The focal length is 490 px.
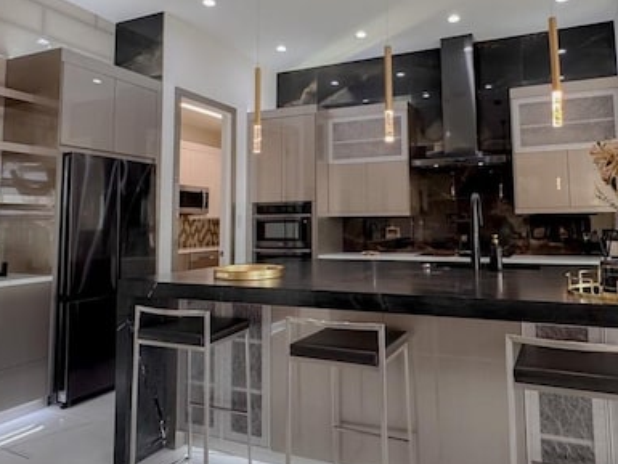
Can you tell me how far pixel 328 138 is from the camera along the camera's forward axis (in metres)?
5.15

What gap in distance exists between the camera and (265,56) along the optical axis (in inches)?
211

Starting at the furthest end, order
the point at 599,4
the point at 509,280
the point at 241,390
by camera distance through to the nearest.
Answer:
the point at 599,4, the point at 241,390, the point at 509,280

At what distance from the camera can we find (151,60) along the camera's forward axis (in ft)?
14.2

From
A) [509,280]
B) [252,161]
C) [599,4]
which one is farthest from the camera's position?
[252,161]

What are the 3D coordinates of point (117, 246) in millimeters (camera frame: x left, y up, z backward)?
(1440, -87, -3845)

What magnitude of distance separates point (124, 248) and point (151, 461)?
5.56 feet

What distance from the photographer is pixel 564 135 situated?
418 cm

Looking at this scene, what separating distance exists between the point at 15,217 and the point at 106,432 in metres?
1.65

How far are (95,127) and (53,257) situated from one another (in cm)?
99

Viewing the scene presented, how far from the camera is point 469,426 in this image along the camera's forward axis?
6.98 feet

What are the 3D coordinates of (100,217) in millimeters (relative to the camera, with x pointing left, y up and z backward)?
(1523, 127, -3701)

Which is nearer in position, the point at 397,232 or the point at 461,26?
the point at 461,26

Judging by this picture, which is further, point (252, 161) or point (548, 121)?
point (252, 161)

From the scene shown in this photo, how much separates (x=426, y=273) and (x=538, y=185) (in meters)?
2.38

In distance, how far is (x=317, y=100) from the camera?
5.60 meters

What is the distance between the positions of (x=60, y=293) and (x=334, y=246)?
271 centimetres

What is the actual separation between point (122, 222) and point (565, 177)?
3.73 m

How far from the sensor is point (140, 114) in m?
4.08

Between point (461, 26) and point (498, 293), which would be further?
point (461, 26)

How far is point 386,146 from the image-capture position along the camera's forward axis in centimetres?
484

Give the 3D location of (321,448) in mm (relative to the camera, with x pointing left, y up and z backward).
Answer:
(-70, -1013, -2462)

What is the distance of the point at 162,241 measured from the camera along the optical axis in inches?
174
